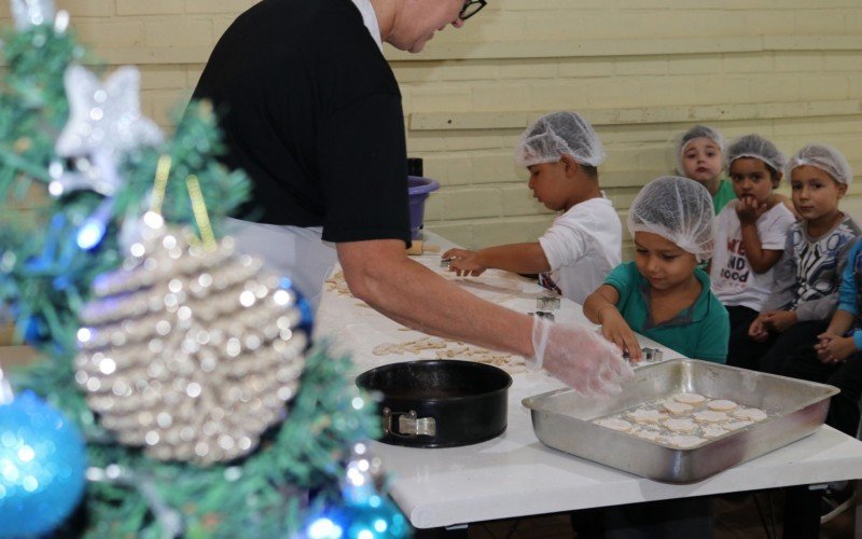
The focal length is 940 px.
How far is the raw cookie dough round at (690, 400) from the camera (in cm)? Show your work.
Opposite edges: (673, 396), (705, 401)
Physical span: about 7.1 cm
Apparent span = sqrt((705 - 673)^2 + (401 - 396)^2) = 32 px
Distance from the camera = focal length * physical span / apparent span = 940 * 7.1 / 32 = 208.6 cm
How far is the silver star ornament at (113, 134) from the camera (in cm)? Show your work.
Opposite edges: (113, 71), (113, 195)
Physical span: about 7.5 cm
Apparent span = 195 - 71 = 124 px
Distance from the camera = focal length * physical span / apparent span = 940 * 7.5 / 124 = 56.9 cm
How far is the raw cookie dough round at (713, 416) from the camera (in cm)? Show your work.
Opposite edges: (694, 417), (729, 417)
Physical span: about 7.4 cm
Apparent span = 729 - 694 = 35 px
Distance from the camera = focal length * physical span / apparent span = 940 * 7.4 / 35 = 198.7 cm
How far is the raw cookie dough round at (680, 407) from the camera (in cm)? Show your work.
Opposite edges: (662, 404), (692, 409)
Physical span: about 6.6 cm
Apparent span = sqrt((692 - 662)^2 + (409 - 404)^2) = 30 px
Distance from the camera = focal length * physical span / apparent span = 940 * 6.6 / 30 = 206.8 cm
